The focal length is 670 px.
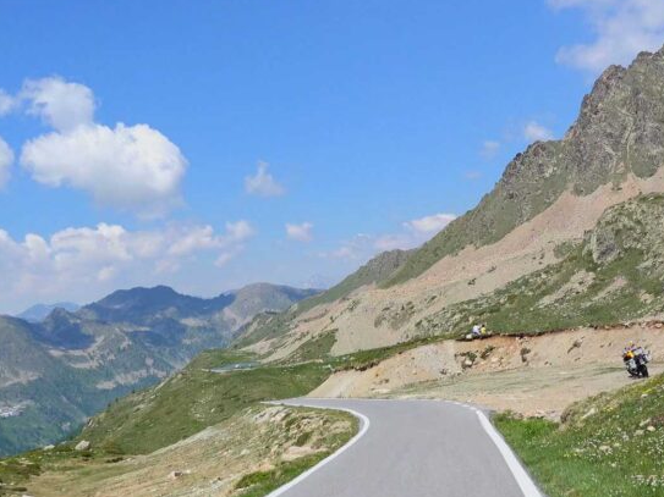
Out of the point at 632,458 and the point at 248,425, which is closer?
the point at 632,458

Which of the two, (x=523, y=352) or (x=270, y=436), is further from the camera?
(x=523, y=352)

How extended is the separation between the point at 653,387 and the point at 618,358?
119 ft

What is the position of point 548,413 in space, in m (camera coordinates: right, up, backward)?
(9.28, -7.12, -29.03)

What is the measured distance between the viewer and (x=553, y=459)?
1734 cm

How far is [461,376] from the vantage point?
72.4 m

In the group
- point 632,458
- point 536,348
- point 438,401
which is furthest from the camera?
point 536,348

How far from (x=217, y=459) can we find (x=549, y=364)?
34.6 meters

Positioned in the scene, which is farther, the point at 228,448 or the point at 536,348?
the point at 536,348

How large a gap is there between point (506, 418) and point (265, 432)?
24.4m

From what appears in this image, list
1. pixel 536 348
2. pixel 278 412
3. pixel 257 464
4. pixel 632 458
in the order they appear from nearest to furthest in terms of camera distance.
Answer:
pixel 632 458, pixel 257 464, pixel 278 412, pixel 536 348

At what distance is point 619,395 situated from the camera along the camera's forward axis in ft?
78.7

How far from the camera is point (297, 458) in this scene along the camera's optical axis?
2626 centimetres

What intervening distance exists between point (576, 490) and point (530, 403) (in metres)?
23.0

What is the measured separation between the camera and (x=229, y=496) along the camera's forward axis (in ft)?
67.1

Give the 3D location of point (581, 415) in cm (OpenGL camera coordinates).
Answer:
(851, -575, -2313)

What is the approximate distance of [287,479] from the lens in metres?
20.1

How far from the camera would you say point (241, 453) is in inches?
1789

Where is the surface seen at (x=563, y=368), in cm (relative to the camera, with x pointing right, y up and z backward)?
(1987, -1039, -5838)

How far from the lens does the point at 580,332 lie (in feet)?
216

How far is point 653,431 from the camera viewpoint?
16867 millimetres

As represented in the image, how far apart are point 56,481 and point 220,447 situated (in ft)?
63.8

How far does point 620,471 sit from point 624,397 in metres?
10.3
